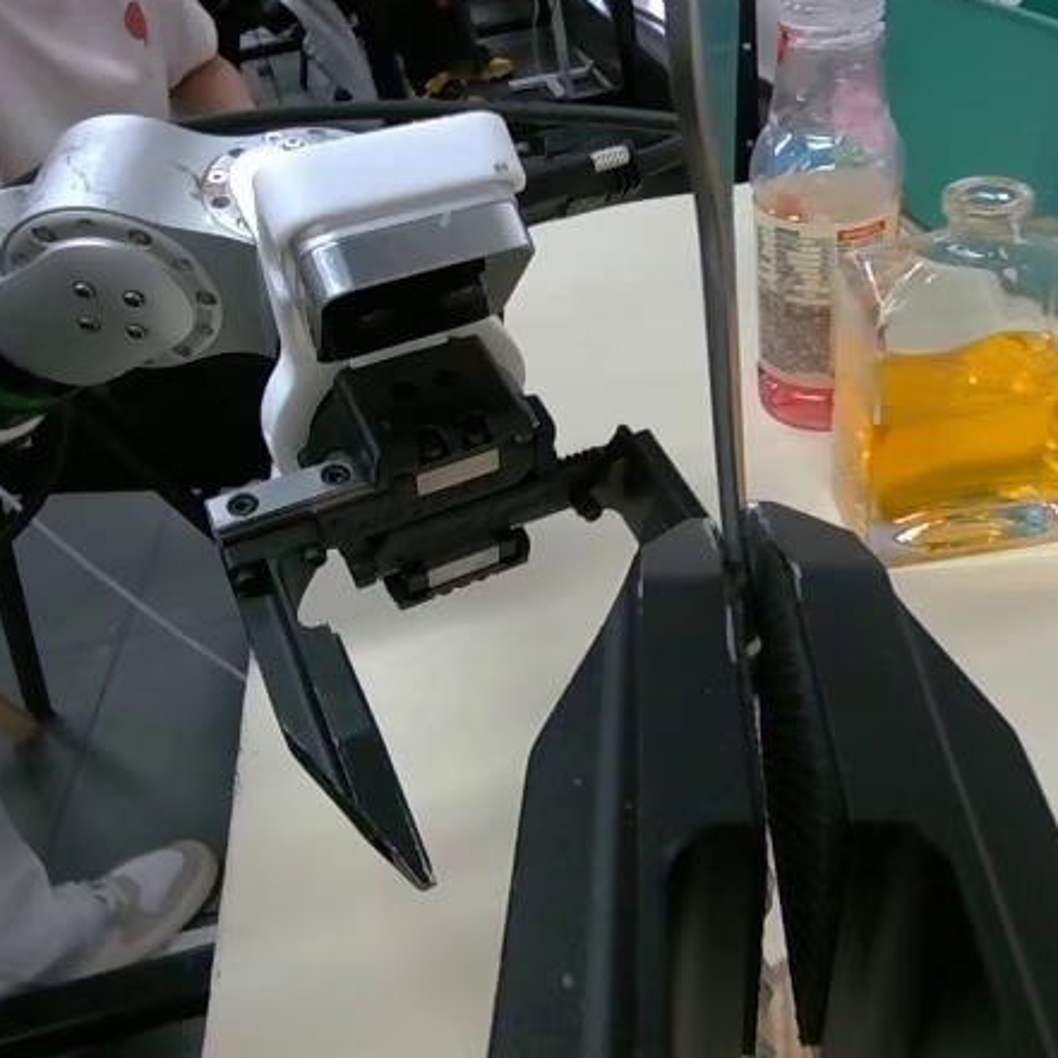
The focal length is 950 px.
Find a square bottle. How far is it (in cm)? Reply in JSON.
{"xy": [972, 377], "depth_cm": 33.3}
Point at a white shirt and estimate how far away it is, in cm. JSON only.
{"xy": [22, 51], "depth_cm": 84.9}
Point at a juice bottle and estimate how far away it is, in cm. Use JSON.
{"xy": [816, 195], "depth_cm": 38.4}
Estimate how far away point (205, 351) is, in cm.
26.4
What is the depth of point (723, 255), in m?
0.093
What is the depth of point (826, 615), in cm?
7.2
